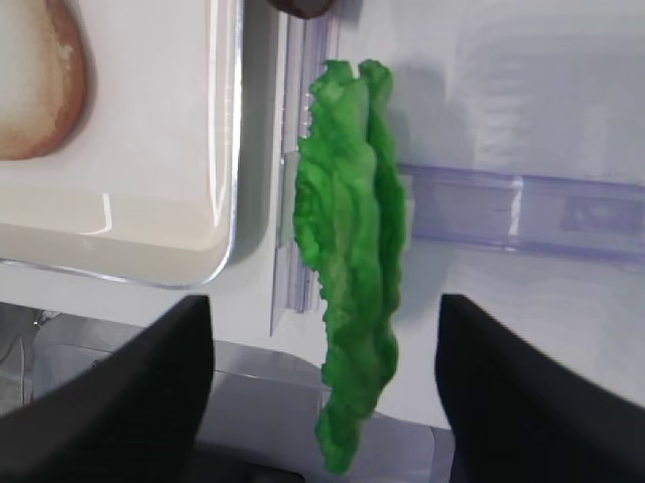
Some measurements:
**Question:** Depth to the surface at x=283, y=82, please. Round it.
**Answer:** 22 cm

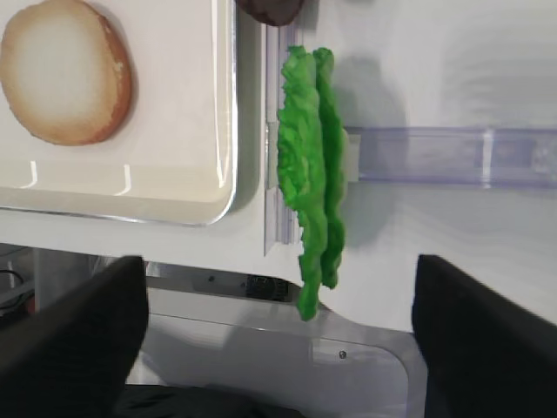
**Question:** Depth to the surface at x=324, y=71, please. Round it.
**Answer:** 19 cm

